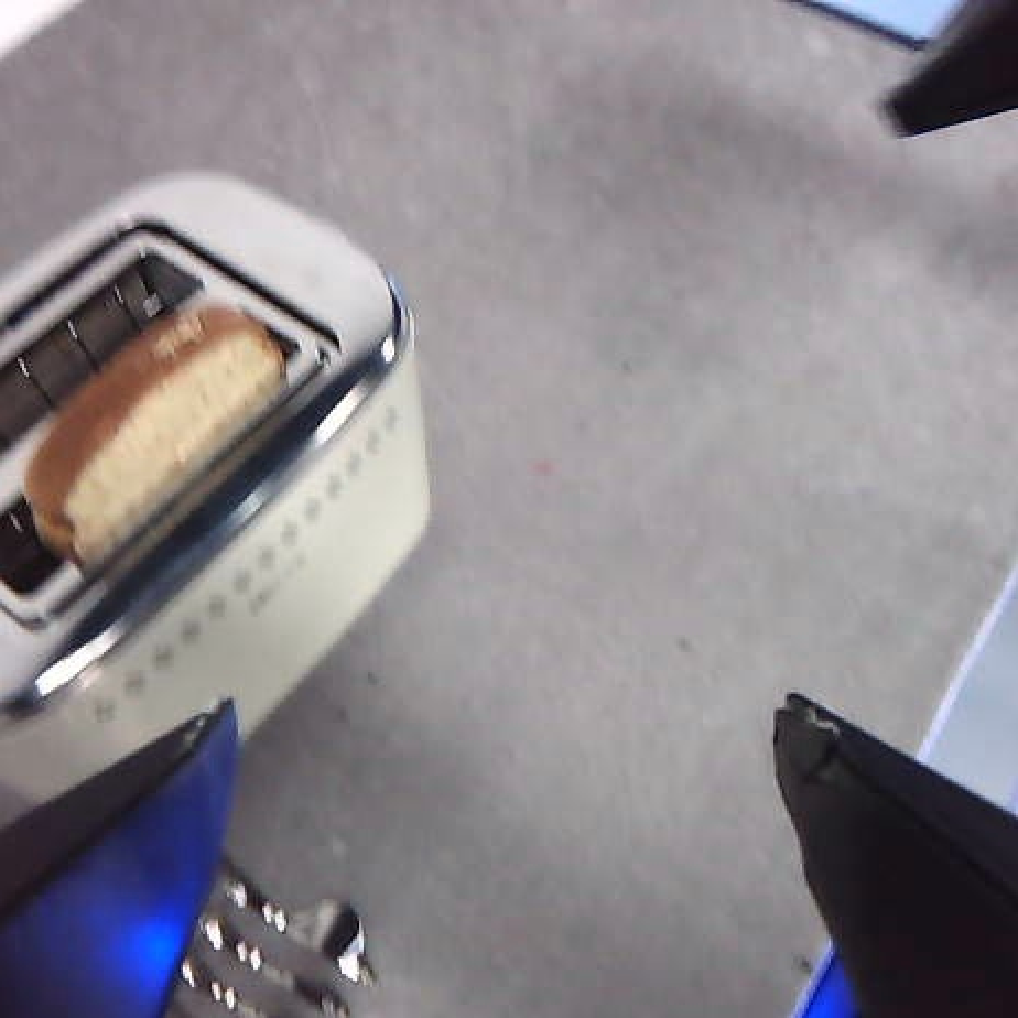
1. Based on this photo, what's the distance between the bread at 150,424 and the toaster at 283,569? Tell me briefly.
Approximately 101 millimetres.
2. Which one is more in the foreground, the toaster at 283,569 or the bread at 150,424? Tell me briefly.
It looks like the bread is nearer.
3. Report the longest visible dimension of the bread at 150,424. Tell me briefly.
Roughly 101 millimetres.
